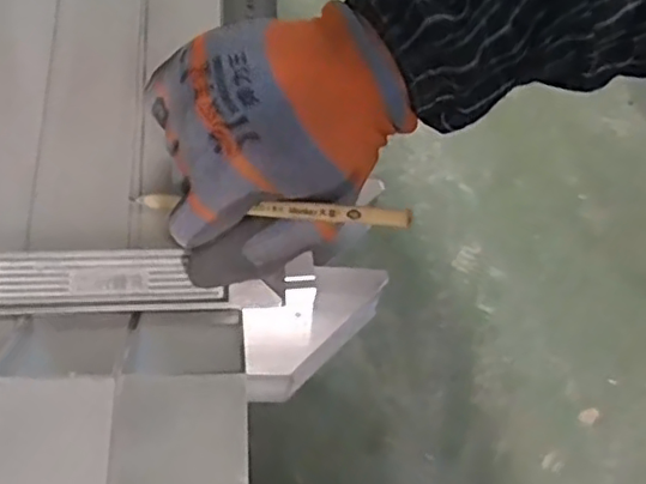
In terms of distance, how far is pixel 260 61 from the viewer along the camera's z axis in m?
0.32

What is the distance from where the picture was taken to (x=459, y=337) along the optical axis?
106.3 centimetres

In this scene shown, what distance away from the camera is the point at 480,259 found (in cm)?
114.4

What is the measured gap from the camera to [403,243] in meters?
1.12

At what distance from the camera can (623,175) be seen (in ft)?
4.05

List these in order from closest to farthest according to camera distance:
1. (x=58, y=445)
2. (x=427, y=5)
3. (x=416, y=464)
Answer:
(x=58, y=445)
(x=427, y=5)
(x=416, y=464)

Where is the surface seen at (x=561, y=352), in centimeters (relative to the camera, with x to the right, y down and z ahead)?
(35.0, 16.2, 107.1)

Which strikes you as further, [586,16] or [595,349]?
[595,349]

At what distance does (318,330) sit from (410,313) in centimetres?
67.0

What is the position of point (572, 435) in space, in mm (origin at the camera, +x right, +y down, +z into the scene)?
(342, 266, 1009)

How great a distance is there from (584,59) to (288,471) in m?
0.72

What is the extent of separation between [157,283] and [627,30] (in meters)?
0.24

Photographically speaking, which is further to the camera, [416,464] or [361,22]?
[416,464]

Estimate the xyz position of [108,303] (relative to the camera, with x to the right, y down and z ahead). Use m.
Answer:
(-0.100, 0.029, 0.329)

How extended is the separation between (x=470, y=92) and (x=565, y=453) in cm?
80.6

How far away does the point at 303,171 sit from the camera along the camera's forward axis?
0.31 meters

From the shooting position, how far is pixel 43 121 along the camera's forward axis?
401 millimetres

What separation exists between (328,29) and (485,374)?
2.634ft

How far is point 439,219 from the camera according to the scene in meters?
1.16

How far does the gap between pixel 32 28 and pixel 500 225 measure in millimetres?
890

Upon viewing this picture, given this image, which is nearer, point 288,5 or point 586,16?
point 586,16

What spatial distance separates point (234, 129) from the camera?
298mm

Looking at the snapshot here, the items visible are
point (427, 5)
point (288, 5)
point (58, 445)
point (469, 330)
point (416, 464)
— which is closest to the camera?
point (58, 445)
